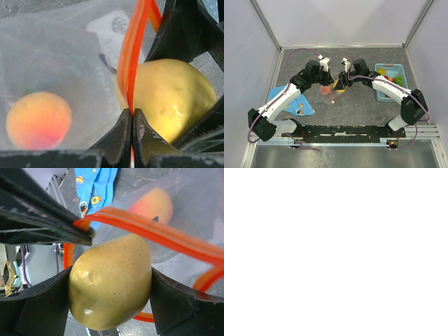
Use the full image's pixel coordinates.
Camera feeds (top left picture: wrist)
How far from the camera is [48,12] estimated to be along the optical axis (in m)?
0.335

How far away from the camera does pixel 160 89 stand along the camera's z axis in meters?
0.142

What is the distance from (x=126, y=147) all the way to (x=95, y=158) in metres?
0.051

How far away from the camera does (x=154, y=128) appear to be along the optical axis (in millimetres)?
140

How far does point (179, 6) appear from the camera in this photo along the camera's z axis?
0.151 meters

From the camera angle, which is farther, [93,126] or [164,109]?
[93,126]

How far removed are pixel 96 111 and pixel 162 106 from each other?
0.219m

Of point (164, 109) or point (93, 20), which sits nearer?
point (164, 109)

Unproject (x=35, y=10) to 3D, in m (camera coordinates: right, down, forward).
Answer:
(-0.118, -0.113, 0.330)

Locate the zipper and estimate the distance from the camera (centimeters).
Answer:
[137, 38], 13.6 centimeters

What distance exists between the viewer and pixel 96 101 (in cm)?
34.8

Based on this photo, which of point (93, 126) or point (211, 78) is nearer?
point (93, 126)

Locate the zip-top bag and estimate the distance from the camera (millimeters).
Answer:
(33, 54), 327 millimeters

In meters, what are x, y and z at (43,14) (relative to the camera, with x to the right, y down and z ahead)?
(-0.107, -0.108, 0.333)

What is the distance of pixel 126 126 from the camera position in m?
0.106

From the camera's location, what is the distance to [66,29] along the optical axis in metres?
0.341

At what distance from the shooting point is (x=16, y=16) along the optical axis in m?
0.323

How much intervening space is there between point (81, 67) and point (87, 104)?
2.48 inches
